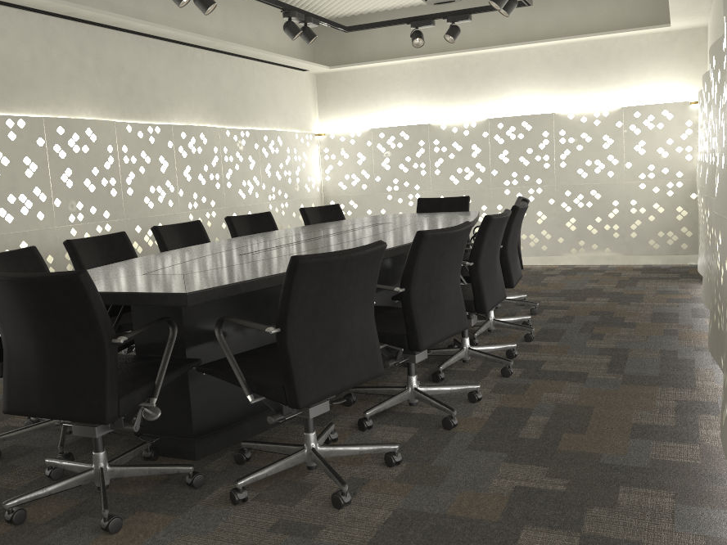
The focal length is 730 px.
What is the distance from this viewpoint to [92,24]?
4.68 meters

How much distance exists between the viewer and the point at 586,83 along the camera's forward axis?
6.54 meters

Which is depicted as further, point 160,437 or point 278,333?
point 160,437

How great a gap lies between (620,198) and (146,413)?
205 inches

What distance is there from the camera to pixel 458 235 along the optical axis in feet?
9.06

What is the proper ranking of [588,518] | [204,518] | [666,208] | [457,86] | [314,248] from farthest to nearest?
[457,86], [666,208], [314,248], [204,518], [588,518]

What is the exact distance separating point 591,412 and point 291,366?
135 cm

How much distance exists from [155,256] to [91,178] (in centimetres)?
168

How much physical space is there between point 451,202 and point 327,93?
104 inches

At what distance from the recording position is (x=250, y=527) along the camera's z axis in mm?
2053

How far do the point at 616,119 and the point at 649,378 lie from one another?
376 centimetres

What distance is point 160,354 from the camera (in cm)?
256

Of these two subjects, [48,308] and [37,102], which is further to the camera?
[37,102]

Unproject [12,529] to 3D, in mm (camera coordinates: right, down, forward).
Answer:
(-1026, 750, 2126)

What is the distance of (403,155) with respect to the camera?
23.5 ft

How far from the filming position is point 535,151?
6.66m

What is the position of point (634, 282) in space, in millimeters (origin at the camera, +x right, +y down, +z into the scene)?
(2111, 80, 5662)

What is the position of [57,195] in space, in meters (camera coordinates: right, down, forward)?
(-1.84, -0.46, 4.38)

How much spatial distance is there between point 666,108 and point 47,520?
5.73 m

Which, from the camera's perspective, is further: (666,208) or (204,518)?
(666,208)

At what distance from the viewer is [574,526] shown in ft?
6.38

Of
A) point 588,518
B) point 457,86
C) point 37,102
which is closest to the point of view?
point 588,518

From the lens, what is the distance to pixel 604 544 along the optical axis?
1.85 metres
